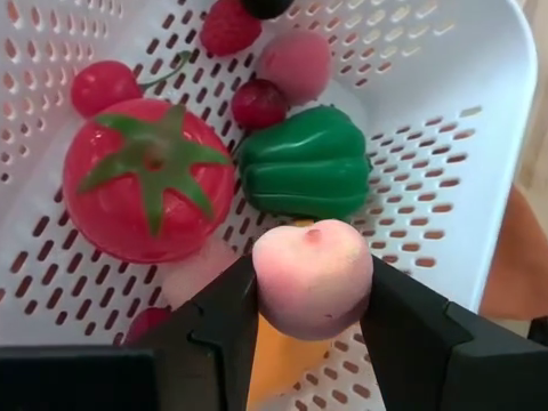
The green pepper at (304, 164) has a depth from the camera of 0.149 meters.
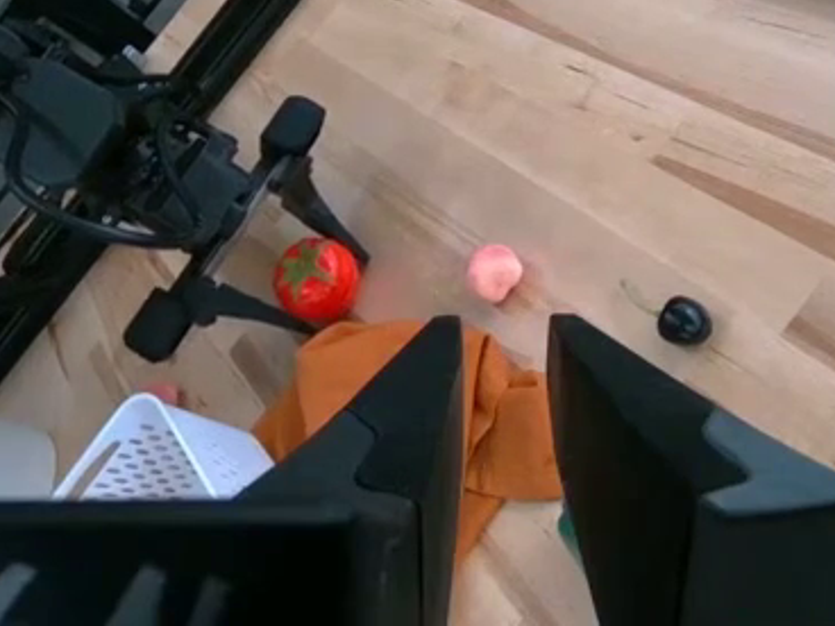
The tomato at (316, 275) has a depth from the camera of 0.464 meters.
